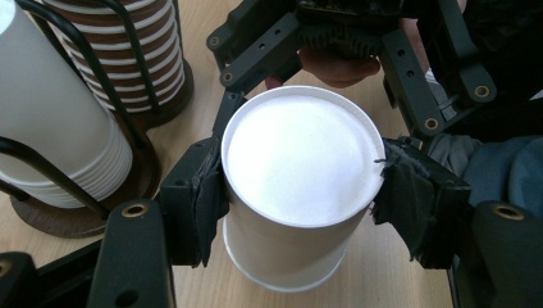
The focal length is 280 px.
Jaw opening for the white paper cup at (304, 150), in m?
Just about 0.047 m.

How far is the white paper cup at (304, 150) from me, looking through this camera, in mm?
97 mm.

